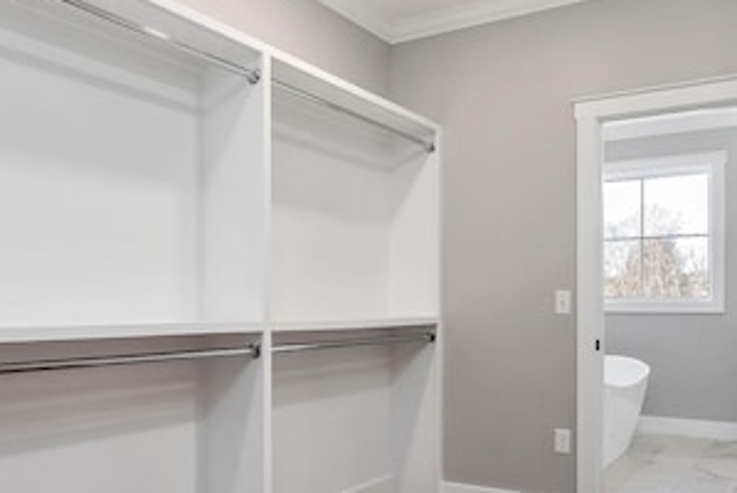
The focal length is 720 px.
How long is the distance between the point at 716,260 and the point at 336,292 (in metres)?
3.77

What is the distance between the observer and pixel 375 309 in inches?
146

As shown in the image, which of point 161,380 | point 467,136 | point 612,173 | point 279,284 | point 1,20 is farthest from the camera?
point 612,173

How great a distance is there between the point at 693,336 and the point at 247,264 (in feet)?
14.8

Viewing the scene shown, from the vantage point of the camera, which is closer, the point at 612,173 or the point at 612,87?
the point at 612,87

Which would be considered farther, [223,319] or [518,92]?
[518,92]

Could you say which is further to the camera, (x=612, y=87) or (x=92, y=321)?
(x=612, y=87)

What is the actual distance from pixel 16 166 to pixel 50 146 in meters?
0.13

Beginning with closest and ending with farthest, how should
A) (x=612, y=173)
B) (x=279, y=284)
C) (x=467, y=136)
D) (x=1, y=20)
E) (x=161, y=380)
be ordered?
1. (x=1, y=20)
2. (x=161, y=380)
3. (x=279, y=284)
4. (x=467, y=136)
5. (x=612, y=173)

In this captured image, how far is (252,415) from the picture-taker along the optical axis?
2.54 meters

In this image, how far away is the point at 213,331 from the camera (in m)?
2.35

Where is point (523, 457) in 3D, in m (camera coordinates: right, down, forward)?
(0.77, 1.04, 3.43)

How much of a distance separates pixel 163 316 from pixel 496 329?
1704 millimetres

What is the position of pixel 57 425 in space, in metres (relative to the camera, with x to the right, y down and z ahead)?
(-0.94, 0.55, 2.21)

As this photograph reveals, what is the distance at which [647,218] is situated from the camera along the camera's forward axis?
6.17 metres

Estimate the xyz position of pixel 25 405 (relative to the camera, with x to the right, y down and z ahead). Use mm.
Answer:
(-993, 470, 2120)

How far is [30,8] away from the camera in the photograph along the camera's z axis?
221 centimetres

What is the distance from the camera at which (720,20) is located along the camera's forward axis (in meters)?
3.11

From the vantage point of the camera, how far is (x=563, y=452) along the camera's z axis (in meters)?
3.33

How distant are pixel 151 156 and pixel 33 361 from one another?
822 millimetres

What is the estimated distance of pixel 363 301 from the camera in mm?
3629

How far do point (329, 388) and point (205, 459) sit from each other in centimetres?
84

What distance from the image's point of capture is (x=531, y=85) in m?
3.56
